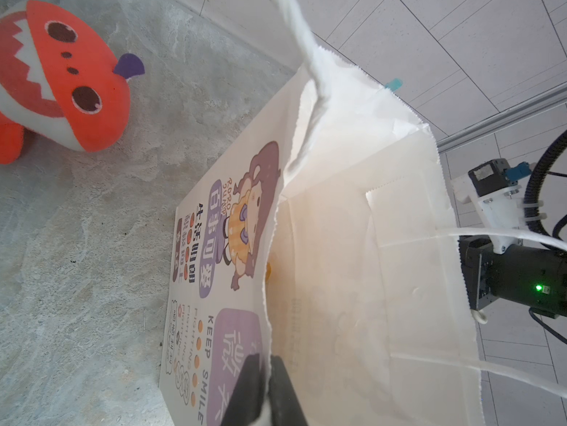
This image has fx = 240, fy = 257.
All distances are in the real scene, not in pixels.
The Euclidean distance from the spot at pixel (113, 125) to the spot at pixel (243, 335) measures 0.25 m.
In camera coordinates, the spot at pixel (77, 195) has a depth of 0.26 m.
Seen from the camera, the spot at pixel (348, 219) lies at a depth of 0.26 m.
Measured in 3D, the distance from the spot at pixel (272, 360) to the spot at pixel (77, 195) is 0.30 m.
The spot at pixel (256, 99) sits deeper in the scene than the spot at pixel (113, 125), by 0.22 m.
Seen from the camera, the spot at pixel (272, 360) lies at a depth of 0.08 m.
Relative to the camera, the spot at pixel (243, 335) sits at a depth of 0.11 m.
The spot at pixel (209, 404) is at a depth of 0.13 m.
